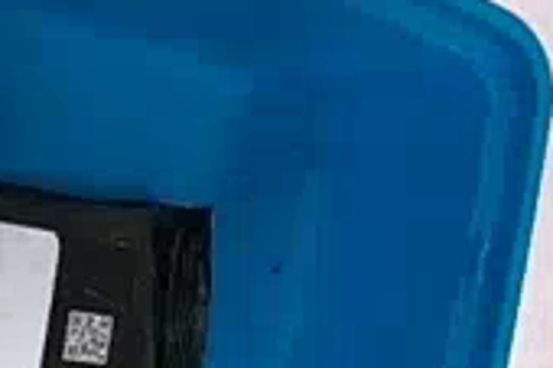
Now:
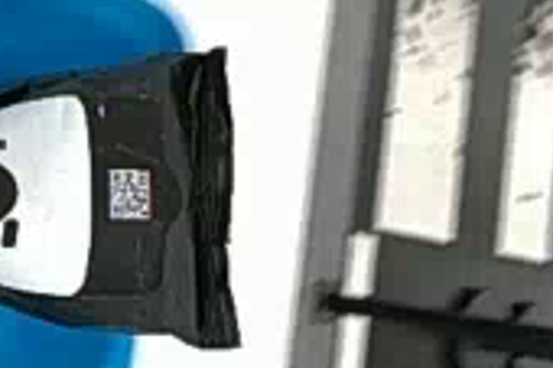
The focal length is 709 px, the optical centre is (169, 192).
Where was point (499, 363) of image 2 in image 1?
out of view
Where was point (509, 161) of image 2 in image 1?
out of view
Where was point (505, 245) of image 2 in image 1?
out of view
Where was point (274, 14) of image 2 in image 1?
out of view
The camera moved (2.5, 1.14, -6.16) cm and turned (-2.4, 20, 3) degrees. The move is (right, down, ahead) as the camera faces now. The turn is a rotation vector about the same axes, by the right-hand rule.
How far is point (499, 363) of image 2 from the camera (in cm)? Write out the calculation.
Same point in image 1: out of view, so can't triangulate
Estimated depth ≈ 227.7 cm
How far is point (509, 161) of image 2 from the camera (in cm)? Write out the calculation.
Same point in image 1: out of view, so can't triangulate
Estimated depth ≈ 234.0 cm
